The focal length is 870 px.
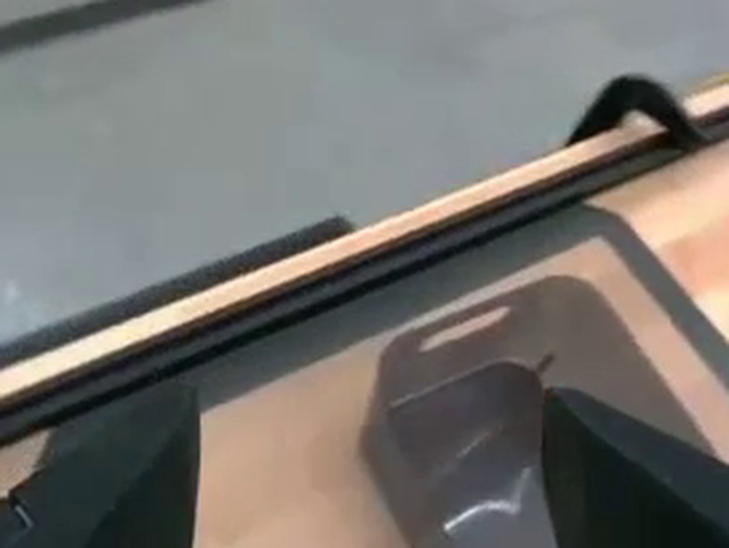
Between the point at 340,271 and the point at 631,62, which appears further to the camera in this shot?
the point at 631,62

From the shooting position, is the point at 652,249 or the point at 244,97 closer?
the point at 652,249

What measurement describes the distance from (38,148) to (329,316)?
121.1 centimetres

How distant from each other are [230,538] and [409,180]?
1.302m

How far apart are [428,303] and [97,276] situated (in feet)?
3.330

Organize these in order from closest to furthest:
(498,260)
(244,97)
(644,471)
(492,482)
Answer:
(644,471) < (492,482) < (498,260) < (244,97)

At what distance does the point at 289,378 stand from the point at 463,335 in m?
0.102

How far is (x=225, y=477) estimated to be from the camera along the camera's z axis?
453 millimetres

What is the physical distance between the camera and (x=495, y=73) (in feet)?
6.277

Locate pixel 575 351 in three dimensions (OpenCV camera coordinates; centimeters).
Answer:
(11.7, 4.3, 49.6)

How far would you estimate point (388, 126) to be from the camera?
1.756 meters

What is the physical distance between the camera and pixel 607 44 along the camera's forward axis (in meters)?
2.041

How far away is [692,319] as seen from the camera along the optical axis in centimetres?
57.9

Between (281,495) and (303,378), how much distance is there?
7.0 cm

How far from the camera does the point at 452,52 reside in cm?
191.8

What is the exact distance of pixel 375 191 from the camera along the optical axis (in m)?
1.660

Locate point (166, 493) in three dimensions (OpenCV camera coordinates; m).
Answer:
(-0.020, 0.022, 0.086)

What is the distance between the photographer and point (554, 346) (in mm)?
506

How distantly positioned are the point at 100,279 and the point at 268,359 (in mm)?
1010

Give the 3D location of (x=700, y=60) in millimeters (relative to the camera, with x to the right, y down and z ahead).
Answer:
(779, -498, 2080)

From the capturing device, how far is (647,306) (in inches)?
22.74

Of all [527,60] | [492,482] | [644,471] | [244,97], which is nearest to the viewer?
[644,471]

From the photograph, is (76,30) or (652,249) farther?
(76,30)
